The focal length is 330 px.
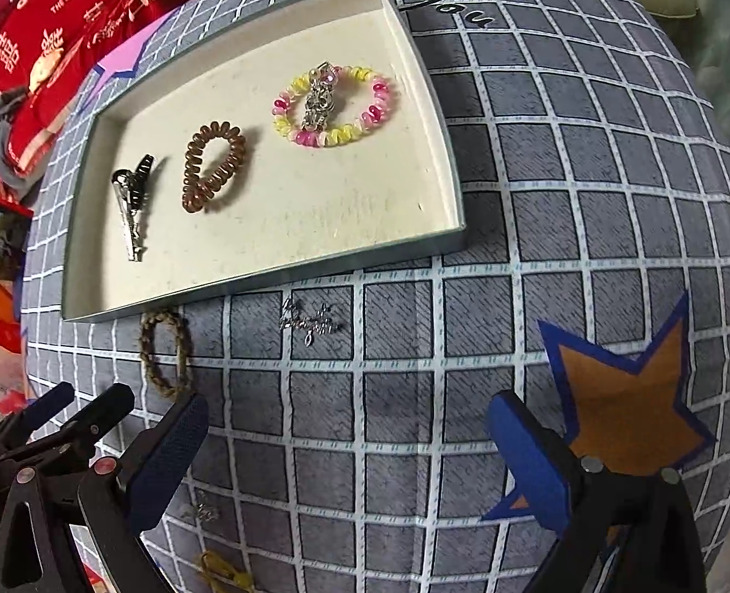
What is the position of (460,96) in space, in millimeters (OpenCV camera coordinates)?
(58, -118, 166)

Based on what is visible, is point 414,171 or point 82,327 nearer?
point 414,171

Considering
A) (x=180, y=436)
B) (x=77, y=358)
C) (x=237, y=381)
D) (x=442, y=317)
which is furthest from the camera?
(x=77, y=358)

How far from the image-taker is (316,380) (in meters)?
0.17

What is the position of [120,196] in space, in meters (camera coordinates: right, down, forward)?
(-0.182, -0.076, 0.193)

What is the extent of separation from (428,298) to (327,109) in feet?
0.41

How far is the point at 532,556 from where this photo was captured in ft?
0.41

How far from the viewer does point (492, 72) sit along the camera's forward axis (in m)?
0.16

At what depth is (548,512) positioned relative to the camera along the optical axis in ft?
0.21

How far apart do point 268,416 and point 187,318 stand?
0.08 m

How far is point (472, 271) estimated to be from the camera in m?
0.15

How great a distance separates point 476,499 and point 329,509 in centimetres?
7.9

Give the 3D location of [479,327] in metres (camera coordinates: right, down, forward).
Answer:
(0.054, 0.015, 0.151)

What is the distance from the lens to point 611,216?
14.0 cm

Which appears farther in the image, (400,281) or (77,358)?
(77,358)

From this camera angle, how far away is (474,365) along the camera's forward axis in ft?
0.49

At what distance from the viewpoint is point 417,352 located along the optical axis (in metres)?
0.16

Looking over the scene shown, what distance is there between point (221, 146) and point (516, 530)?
11.67 inches

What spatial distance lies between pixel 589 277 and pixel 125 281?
0.30 metres

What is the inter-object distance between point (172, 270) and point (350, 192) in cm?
12.8

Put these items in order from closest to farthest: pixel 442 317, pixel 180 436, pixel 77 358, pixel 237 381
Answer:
1. pixel 180 436
2. pixel 442 317
3. pixel 237 381
4. pixel 77 358

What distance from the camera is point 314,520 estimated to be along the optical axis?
6.19 inches

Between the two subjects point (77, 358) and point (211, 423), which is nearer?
point (211, 423)
